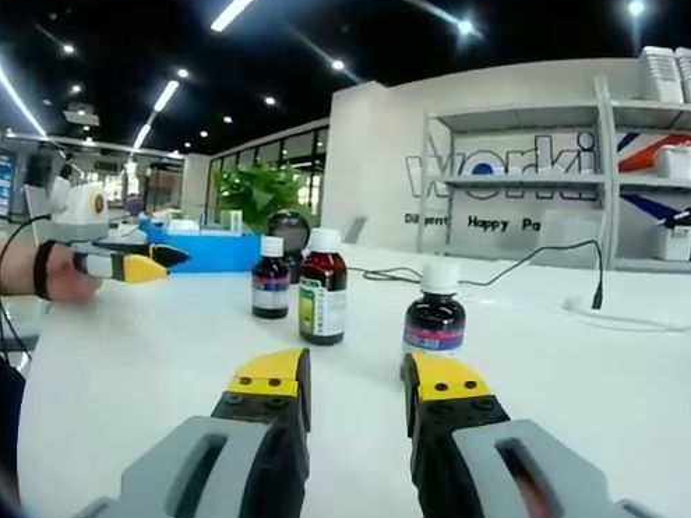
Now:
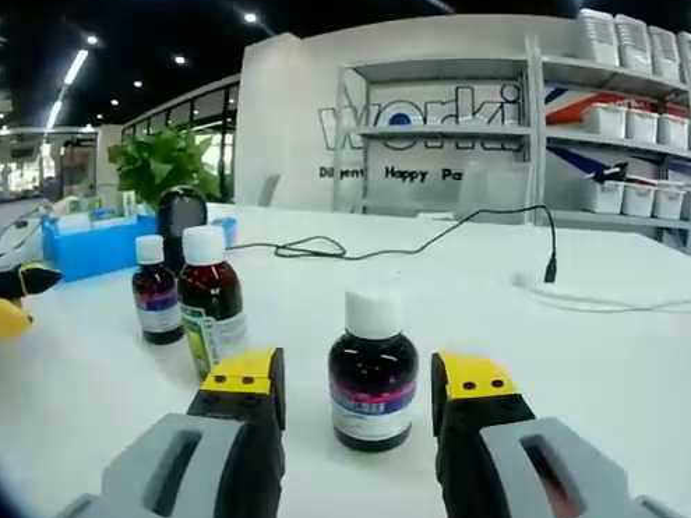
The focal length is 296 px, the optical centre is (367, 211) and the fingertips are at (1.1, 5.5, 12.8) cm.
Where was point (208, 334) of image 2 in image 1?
[319, 301]
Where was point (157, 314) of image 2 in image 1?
[270, 294]
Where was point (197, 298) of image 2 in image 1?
[315, 275]
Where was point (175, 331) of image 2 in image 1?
[282, 310]
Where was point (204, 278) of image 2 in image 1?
[322, 263]
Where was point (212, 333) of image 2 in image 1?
[323, 300]
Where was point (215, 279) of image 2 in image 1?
[330, 265]
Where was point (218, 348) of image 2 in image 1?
[324, 313]
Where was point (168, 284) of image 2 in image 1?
[283, 273]
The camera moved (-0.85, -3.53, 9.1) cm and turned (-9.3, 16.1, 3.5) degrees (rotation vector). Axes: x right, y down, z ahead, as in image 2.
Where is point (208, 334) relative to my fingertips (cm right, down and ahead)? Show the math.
Same point in image 1: (319, 301)
Lens distortion: too large to triangulate
Depth: about 16.5 cm
Right of the camera: about -10.7 cm
Down from the camera: about 8.2 cm
Offset = (right, down, depth) - fingertips = (-10.7, 8.2, 16.5) - (1.1, 5.5, 12.8) = (-11.8, 2.7, 3.7) cm
If I closed now, would that point be between the fingertips? no
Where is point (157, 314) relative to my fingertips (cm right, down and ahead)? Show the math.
Same point in image 1: (270, 294)
Lens distortion: too large to triangulate
Depth: about 20.5 cm
Right of the camera: about -19.0 cm
Down from the camera: about 9.3 cm
Offset = (right, down, depth) - fingertips = (-19.0, 9.3, 20.5) - (1.1, 5.5, 12.8) = (-20.1, 3.8, 7.7) cm
If I closed now, would that point be between the fingertips? no
